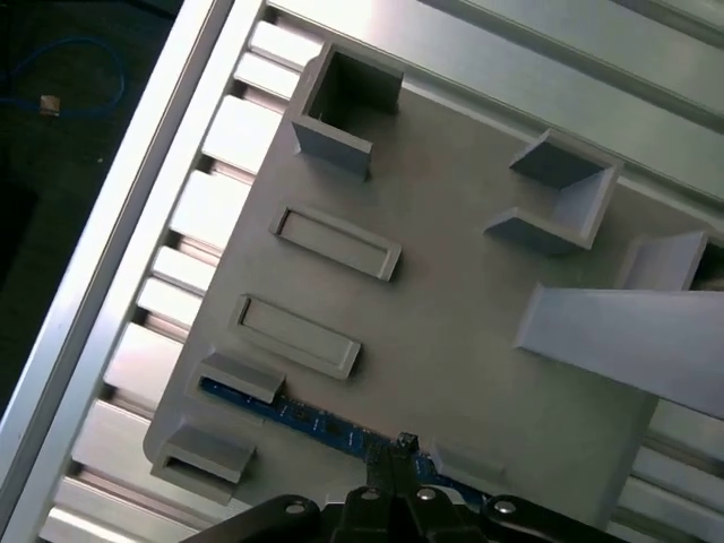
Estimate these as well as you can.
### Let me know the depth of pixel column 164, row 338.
21.3 centimeters.

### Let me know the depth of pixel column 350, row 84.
19.5 centimeters.

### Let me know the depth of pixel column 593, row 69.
21.9 centimeters.

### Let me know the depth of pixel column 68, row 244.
101.5 centimeters.

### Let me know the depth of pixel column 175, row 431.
19.5 centimeters.

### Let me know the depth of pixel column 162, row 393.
21.3 centimeters.

